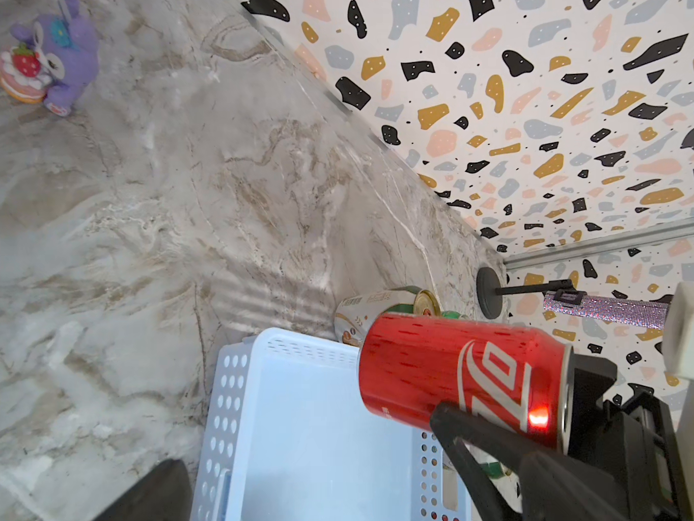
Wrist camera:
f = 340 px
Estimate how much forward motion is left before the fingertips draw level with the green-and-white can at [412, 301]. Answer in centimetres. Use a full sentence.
The remaining forward travel before the fingers are even with the green-and-white can at [412, 301] is 23.8 centimetres.
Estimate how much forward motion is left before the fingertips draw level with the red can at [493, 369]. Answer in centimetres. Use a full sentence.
The remaining forward travel before the fingers are even with the red can at [493, 369] is 6.6 centimetres.
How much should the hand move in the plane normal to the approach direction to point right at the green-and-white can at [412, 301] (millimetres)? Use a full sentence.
The in-plane displacement from the gripper axis to the green-and-white can at [412, 301] amounts to 59 millimetres right and 87 millimetres down.
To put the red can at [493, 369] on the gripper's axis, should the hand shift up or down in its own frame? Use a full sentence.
In the end effector's frame, pointing straight at the red can at [493, 369] requires the gripper to move down.
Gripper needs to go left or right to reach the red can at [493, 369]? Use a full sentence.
To line up with the red can at [493, 369], the gripper must shift right.
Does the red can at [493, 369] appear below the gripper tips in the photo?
No.
